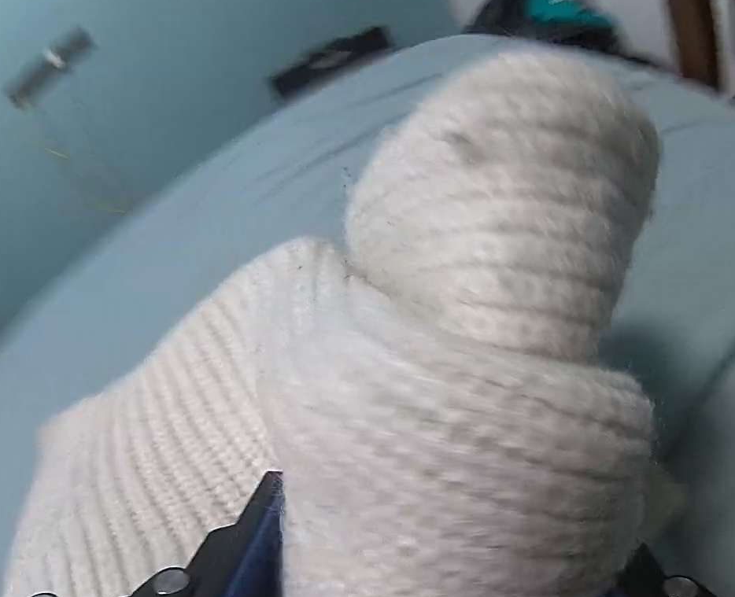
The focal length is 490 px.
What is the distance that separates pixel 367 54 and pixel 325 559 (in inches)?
61.66

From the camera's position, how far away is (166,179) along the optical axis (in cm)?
148.0

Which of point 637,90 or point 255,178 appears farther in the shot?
point 255,178

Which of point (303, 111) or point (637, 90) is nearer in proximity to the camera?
point (637, 90)

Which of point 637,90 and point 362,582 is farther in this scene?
point 637,90

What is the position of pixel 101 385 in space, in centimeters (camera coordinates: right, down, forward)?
(-25.1, 7.3, 40.4)

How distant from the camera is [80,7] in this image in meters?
1.138

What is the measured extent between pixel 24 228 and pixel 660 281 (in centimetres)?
177.8

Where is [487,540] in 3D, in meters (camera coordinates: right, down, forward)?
(0.017, 0.035, 0.062)

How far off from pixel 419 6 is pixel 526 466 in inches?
68.82

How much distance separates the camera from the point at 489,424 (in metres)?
0.063

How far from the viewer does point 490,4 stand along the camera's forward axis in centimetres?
102.8

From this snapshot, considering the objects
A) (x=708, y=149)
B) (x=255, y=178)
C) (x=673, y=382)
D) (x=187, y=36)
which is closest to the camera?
(x=673, y=382)

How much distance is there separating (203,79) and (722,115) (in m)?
1.443

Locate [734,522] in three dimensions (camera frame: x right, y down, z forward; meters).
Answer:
(0.145, 0.087, 0.138)

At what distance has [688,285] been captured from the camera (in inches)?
9.06

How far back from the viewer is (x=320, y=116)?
26.40 inches

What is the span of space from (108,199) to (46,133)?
331 mm

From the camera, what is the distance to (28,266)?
4.648ft

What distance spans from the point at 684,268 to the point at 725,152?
5.99 inches

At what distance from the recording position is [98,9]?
1.166 meters

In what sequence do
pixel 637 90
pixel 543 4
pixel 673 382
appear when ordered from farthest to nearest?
pixel 543 4 → pixel 637 90 → pixel 673 382

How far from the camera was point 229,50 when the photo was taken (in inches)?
53.77
